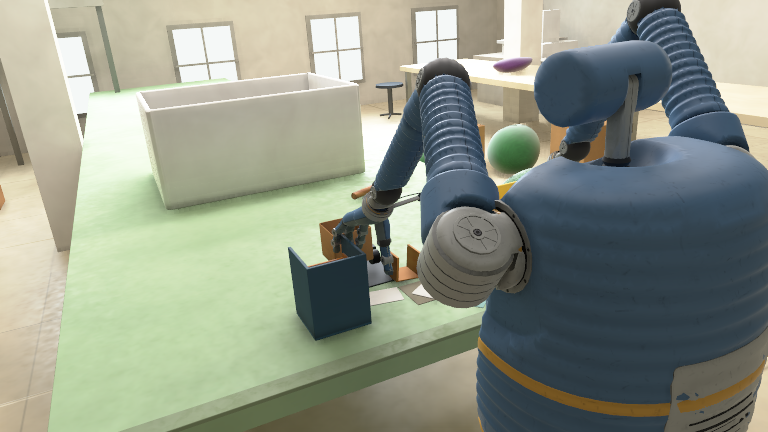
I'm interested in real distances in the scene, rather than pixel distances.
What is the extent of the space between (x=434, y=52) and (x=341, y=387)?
31.788ft

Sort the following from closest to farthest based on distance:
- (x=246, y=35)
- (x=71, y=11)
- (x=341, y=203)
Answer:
1. (x=341, y=203)
2. (x=71, y=11)
3. (x=246, y=35)

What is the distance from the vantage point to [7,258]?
439.1cm

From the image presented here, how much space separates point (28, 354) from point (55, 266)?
1.277 metres

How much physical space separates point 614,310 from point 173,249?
1962 mm

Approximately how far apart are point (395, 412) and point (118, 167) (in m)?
2.478

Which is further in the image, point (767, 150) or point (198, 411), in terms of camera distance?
point (767, 150)

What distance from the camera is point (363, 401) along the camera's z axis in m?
2.539

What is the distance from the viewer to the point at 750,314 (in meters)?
0.772

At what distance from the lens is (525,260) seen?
80.8 cm

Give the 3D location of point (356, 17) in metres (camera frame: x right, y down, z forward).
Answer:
(-0.473, -3.417, 9.582)

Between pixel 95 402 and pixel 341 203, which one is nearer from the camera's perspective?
pixel 95 402

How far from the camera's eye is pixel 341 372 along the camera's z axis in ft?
4.763

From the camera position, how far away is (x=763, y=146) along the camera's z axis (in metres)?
6.022

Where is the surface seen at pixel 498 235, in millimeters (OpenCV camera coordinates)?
(162, 28, 788)

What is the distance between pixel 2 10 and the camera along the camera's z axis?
3.842m

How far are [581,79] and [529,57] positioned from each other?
6656 millimetres

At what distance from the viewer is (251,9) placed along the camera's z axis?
8854 mm

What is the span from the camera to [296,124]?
2934mm

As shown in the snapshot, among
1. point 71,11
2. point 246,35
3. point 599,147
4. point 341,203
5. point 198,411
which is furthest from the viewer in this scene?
point 246,35

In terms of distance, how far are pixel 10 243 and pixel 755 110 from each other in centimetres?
599.6

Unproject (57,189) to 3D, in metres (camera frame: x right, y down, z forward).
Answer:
(-2.530, -0.205, 4.313)
